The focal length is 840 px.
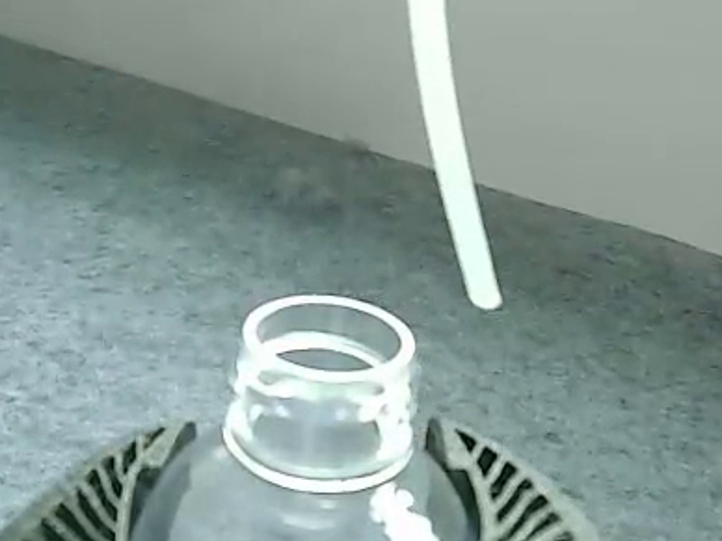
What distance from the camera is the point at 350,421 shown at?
0.320 feet

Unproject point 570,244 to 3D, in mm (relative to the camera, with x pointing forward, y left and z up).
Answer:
(451, -110, 14)

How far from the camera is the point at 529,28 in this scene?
0.454 meters

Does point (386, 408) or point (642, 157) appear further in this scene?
point (642, 157)

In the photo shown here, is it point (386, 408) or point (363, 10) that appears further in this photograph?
point (363, 10)

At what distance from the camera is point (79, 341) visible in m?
0.337

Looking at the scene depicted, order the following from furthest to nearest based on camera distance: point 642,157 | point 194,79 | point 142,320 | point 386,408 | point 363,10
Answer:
point 194,79
point 363,10
point 642,157
point 142,320
point 386,408

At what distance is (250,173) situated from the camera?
0.485 m

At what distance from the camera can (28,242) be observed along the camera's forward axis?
1.298ft

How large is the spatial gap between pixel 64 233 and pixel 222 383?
0.449 ft

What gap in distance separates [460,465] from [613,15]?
0.375 metres

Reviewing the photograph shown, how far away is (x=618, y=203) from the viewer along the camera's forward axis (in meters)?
0.471

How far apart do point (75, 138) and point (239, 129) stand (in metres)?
0.102

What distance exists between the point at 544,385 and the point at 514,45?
20.3cm

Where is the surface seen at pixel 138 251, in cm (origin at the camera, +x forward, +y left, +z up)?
(40.0, 10.8, 0.9)

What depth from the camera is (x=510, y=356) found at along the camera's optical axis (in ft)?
1.193

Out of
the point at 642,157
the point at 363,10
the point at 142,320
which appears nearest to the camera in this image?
the point at 142,320

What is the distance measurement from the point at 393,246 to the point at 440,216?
0.147 feet

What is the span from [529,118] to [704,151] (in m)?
0.090

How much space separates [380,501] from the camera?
10.0cm

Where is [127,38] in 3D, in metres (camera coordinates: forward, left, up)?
(0.585, 0.165, 0.164)

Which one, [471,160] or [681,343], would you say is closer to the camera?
[681,343]

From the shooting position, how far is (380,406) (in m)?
0.099
